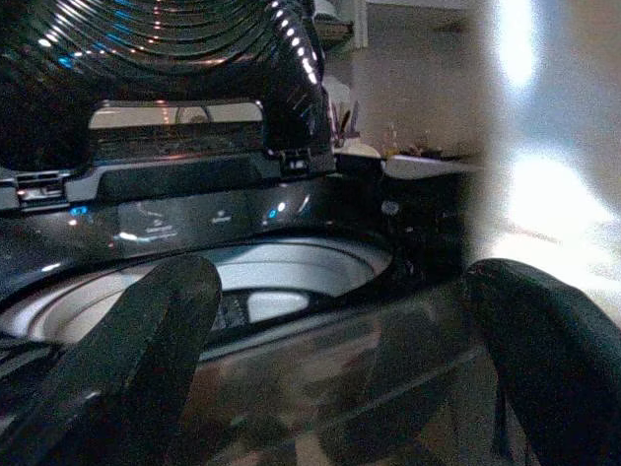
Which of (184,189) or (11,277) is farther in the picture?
(184,189)

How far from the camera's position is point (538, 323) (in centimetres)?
7.6

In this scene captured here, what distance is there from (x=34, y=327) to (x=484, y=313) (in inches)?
19.31

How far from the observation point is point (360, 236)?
0.599 m

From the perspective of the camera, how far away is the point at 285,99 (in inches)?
23.28

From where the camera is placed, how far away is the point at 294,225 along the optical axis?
2.179ft

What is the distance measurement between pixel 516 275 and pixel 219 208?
554mm

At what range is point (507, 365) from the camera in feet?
0.280

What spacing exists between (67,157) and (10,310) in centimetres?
19.4

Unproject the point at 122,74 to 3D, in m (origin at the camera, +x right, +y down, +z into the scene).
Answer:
(-0.220, -0.186, 0.469)

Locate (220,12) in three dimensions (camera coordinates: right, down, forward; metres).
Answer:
(-0.113, -0.278, 0.504)

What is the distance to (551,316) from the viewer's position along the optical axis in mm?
73

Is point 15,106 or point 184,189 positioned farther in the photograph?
point 184,189

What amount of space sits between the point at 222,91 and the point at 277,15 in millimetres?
123

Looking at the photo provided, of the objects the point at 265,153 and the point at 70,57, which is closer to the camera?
the point at 70,57

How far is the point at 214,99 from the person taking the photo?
0.541m

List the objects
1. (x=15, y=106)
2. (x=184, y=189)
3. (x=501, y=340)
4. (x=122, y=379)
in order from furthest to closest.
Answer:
(x=184, y=189) → (x=15, y=106) → (x=501, y=340) → (x=122, y=379)

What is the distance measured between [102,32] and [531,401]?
532 millimetres

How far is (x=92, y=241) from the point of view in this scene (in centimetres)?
52.9

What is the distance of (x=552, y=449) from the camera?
7.0cm

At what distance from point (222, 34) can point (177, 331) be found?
1.692 feet

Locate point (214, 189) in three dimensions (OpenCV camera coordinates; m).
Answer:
(-0.144, -0.065, 0.604)

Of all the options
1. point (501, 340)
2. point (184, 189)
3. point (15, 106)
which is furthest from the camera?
point (184, 189)
